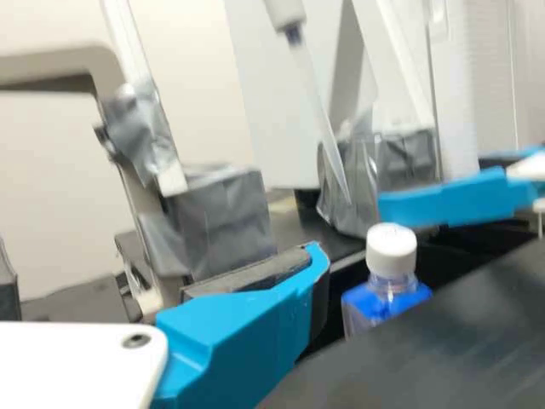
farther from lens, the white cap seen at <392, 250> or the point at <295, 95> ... point at <295, 95>
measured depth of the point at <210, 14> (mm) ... 1126
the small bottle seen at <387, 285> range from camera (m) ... 0.306
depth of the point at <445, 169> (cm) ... 43.9
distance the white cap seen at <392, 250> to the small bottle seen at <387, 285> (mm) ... 37
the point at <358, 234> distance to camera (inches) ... 16.9
